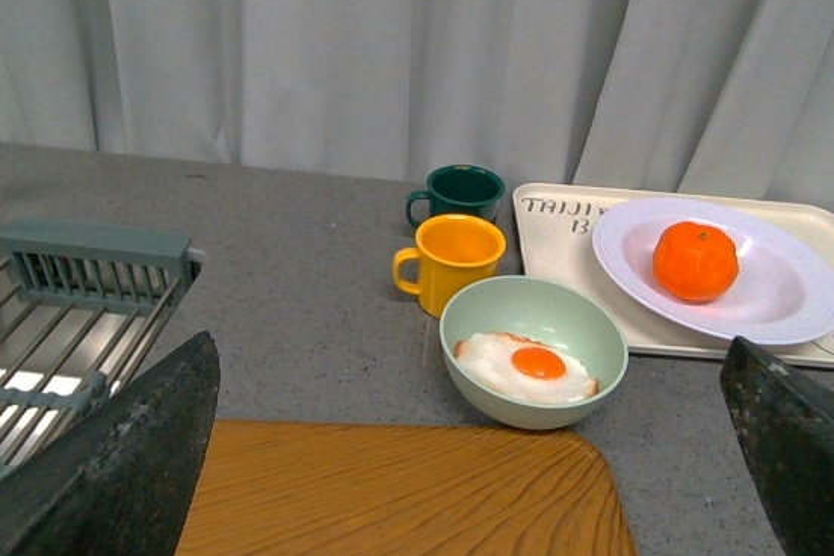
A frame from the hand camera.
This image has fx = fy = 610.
Query: The tray at x=305, y=508 right of the gripper? True or false?
Result: False
Query: The bowl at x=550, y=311 right of the gripper? True or false?
Result: True
Query: What's the range from the camera to the tray at x=305, y=508? Answer in a sentence.
Result: The camera is 14.0 in from the tray at x=305, y=508.
